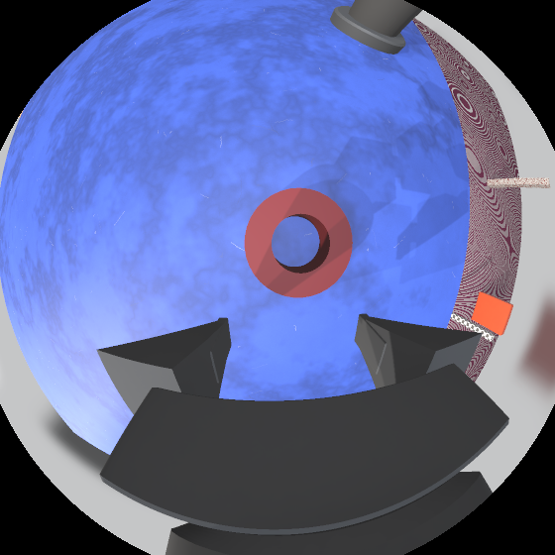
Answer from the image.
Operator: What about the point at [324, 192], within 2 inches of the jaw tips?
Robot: No
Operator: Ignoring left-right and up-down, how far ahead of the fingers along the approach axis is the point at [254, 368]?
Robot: Roughly 1.2 inches
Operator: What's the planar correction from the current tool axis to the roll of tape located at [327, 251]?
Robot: 0.7 inches to the right and 1.6 inches up
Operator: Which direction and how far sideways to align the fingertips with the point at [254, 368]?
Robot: 1.1 inches to the left
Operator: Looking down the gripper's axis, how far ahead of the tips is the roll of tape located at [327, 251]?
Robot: Roughly 0.7 inches
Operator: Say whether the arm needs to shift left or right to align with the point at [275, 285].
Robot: Left
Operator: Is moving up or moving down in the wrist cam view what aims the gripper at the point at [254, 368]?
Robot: Down
